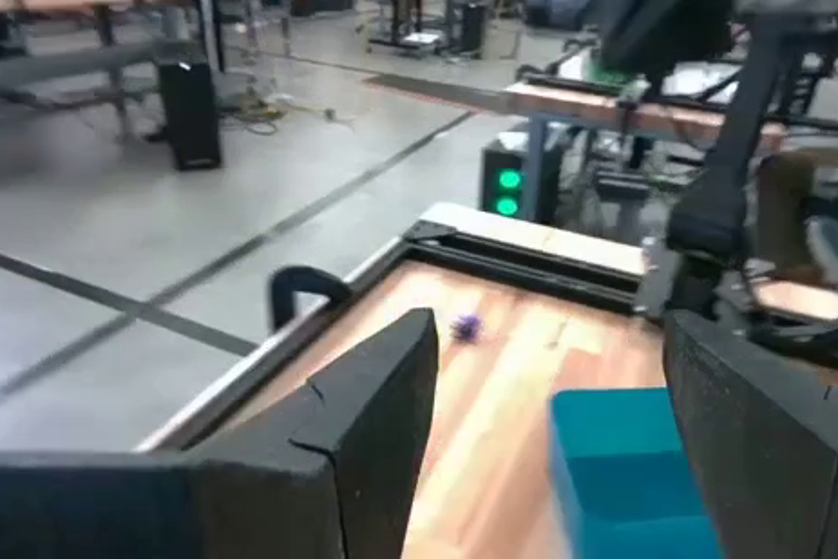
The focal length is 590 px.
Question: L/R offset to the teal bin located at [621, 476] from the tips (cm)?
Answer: right 8.8

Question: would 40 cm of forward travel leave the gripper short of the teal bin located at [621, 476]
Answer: No

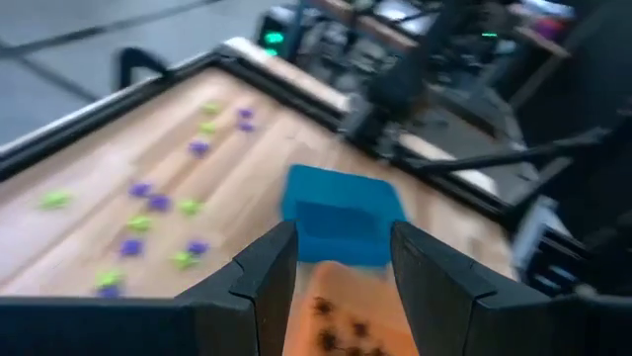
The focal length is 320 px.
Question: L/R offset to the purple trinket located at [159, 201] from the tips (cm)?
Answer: left 21.5

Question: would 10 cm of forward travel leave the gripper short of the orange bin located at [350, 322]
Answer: Yes

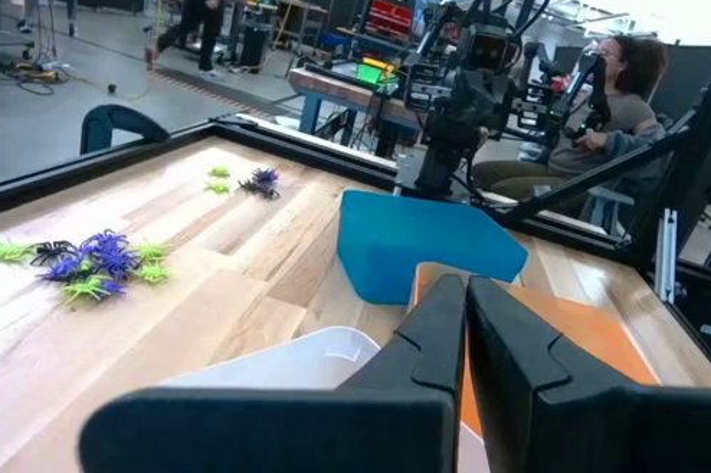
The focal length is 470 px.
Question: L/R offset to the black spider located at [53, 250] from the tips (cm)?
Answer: left 31.1

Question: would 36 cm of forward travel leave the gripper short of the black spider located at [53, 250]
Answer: No

